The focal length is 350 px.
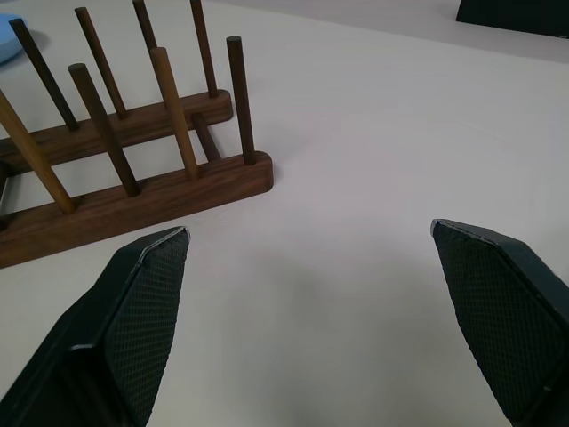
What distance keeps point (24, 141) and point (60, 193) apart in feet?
0.11

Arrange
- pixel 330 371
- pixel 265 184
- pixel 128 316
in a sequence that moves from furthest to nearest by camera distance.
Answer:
pixel 265 184
pixel 330 371
pixel 128 316

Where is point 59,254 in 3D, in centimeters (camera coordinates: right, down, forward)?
(-13.4, 2.6, 21.1)

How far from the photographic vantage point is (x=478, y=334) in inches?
3.11

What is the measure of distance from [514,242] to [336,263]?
0.11 m

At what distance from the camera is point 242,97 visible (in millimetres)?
200

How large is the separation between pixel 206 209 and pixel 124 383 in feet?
0.57

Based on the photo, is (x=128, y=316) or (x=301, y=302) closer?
(x=128, y=316)

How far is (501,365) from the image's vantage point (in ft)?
0.23

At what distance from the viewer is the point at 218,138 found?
0.957 ft

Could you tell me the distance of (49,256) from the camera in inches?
8.28

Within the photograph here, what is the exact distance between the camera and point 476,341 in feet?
0.26

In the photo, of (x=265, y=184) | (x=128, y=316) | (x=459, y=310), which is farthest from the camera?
(x=265, y=184)

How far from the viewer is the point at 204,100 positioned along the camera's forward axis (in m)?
0.30

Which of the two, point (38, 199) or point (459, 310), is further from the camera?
point (38, 199)

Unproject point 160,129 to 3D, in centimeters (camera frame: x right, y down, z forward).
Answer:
(-10.1, -7.0, 29.5)

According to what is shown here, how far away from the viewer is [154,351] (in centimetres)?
7.5

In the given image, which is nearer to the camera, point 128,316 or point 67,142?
point 128,316

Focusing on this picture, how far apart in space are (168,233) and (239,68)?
129 mm

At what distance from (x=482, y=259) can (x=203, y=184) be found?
0.17 m

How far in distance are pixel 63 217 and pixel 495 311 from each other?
0.22m

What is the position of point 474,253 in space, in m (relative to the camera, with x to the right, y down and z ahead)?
(0.045, 0.010, 0.081)

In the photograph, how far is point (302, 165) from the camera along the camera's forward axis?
25.2 cm
